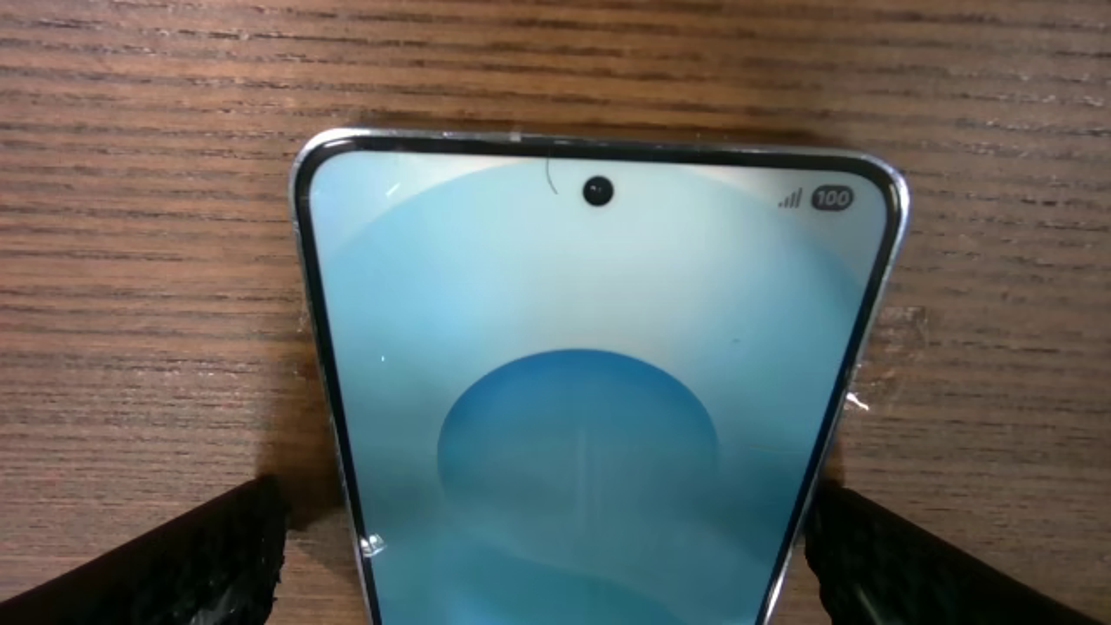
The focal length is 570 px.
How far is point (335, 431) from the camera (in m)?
0.080
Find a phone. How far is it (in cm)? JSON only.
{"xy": [592, 301], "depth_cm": 7.0}
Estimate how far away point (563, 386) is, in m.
0.076
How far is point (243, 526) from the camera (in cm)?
8.4
